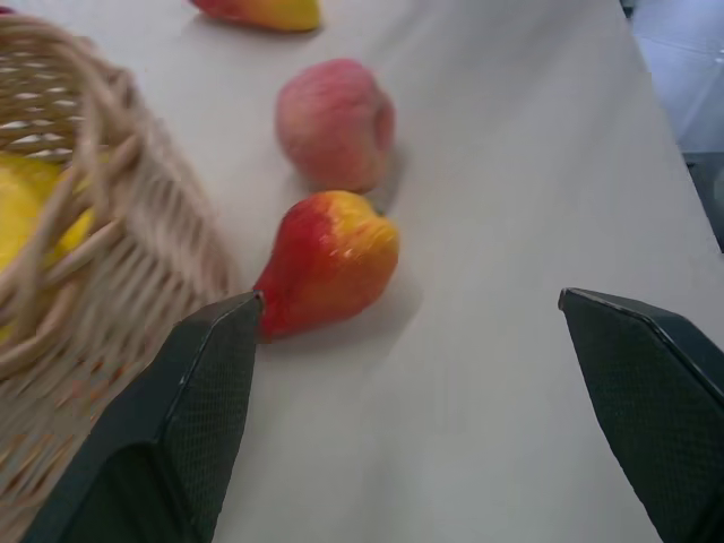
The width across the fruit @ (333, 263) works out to 6 centimetres.
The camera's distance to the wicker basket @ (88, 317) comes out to 11 centimetres.
